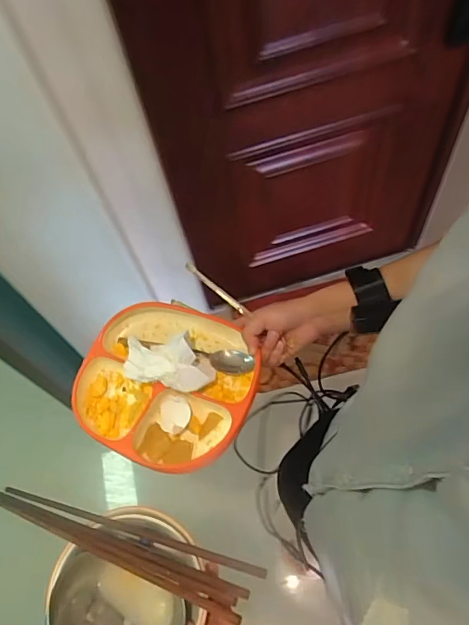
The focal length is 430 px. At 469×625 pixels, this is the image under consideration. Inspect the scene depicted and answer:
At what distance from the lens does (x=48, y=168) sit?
2.731ft

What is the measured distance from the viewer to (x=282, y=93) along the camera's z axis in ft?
3.471

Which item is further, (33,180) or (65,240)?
(65,240)

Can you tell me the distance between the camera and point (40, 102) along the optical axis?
2.392 ft

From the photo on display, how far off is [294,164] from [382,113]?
0.257 metres

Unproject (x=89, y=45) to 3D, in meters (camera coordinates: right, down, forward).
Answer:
(-0.236, -0.434, 0.700)

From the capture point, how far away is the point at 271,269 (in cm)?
162.0

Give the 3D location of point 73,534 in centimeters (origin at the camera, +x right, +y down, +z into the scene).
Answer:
(-14.3, 19.8, 38.0)

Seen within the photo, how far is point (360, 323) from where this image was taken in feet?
1.565

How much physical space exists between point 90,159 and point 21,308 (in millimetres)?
395

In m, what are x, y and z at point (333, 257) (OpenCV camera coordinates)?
(0.370, -0.205, 1.644)

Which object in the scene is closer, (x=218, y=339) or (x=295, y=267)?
(x=218, y=339)

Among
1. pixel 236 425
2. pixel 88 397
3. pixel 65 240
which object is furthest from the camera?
pixel 65 240

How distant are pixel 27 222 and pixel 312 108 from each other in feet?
2.412

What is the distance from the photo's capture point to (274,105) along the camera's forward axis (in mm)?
1073

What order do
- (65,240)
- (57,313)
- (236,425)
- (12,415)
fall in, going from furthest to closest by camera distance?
(12,415), (57,313), (65,240), (236,425)

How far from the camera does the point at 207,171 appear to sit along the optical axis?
1261mm

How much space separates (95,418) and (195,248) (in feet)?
3.331

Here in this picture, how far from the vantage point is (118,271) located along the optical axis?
3.520ft

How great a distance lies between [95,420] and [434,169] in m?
1.577

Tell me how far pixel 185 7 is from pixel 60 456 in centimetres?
150.2

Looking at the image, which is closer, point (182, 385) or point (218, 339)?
point (182, 385)

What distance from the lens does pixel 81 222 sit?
3.127 ft
